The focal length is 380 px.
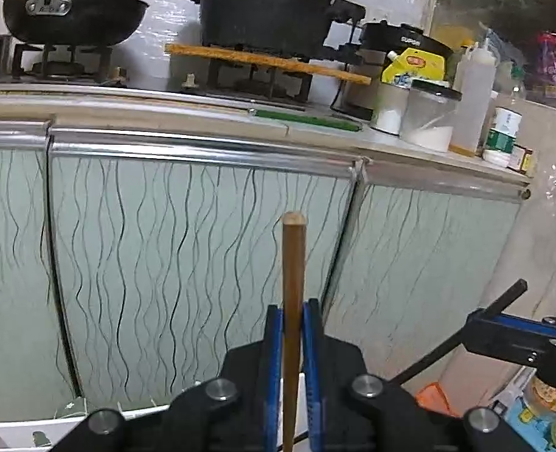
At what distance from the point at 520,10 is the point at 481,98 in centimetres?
38.0

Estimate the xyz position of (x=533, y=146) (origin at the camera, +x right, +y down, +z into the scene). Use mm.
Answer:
(556, -174, 667)

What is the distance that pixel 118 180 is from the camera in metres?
0.469

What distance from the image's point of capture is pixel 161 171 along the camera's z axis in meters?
0.482

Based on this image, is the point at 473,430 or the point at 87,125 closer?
the point at 473,430

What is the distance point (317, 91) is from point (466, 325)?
0.969 metres

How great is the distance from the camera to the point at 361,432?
6.8 centimetres

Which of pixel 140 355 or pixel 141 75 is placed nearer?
pixel 140 355

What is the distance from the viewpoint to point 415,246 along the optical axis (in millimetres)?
641

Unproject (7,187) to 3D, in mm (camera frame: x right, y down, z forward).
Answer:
(-377, -53, 420)

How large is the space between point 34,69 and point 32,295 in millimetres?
464

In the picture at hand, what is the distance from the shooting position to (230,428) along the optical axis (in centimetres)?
7.2

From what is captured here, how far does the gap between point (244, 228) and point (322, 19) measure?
46.3 cm

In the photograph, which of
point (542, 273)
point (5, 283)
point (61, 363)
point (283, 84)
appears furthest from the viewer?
point (283, 84)

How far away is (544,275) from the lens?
25.21 inches

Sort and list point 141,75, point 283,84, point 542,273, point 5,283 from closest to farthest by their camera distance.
point 5,283
point 542,273
point 283,84
point 141,75

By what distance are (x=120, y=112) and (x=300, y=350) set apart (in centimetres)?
42.8

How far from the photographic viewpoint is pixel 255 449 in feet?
0.219

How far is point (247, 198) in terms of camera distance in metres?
0.531

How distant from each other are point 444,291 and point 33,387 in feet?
2.827

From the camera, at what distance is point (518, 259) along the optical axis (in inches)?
27.86

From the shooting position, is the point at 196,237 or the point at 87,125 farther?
the point at 196,237

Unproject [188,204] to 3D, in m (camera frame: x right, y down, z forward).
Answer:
(-0.124, -0.030, 0.511)
